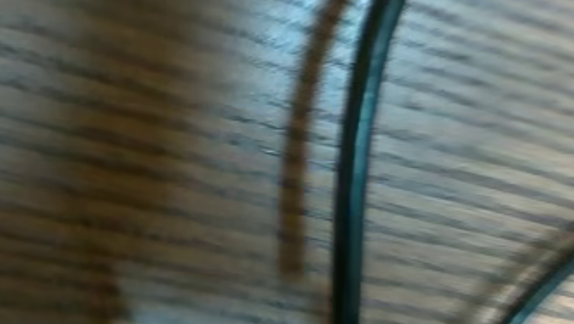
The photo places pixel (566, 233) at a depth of 4 inches.
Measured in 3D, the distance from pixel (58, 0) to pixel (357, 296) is 3 inches.
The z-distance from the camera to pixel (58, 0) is 3 inches.
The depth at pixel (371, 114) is 4 inches.
